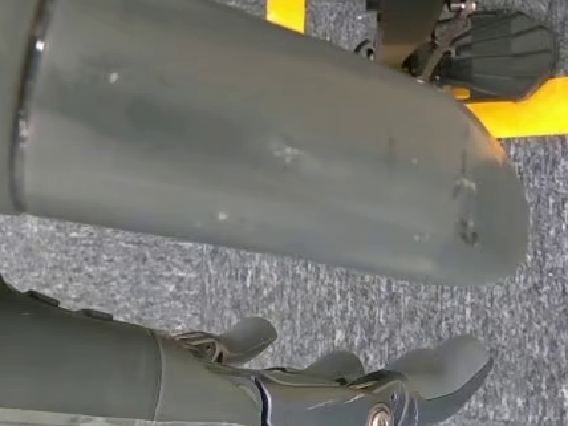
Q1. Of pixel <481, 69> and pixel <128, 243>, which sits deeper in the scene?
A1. pixel <128, 243>

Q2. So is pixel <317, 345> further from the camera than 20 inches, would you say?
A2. yes

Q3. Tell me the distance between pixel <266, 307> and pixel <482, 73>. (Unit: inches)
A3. 15.1 inches

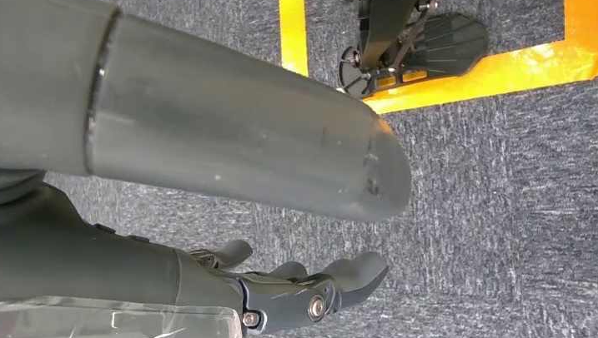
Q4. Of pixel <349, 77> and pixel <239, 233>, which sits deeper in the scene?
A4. pixel <239, 233>

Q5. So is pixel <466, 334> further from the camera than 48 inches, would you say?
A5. no

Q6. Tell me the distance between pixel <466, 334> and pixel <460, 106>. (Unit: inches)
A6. 13.5 inches

